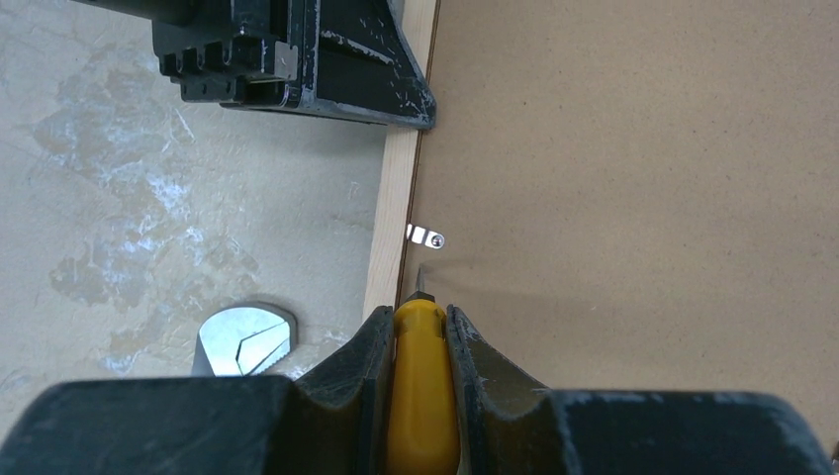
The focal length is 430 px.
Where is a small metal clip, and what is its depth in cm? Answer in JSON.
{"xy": [418, 235], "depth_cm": 20.5}
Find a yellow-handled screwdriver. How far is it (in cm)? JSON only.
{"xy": [423, 439], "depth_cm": 8.7}
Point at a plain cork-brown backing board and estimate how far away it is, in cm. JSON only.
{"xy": [627, 192], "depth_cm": 19.8}
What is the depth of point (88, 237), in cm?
24.0
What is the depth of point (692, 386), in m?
0.20
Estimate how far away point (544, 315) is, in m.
0.21
